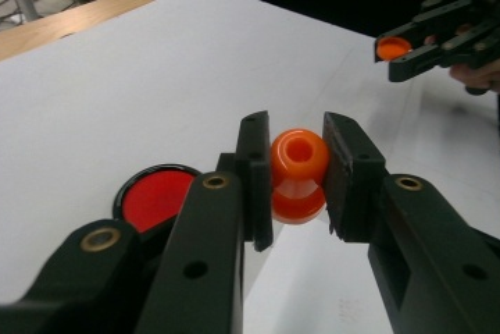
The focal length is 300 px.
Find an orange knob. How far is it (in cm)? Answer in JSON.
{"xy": [297, 148], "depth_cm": 9.9}
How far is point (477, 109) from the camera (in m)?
0.366
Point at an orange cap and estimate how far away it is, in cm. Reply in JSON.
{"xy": [395, 46], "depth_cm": 26.6}
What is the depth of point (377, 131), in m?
0.309
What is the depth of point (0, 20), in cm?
152.9
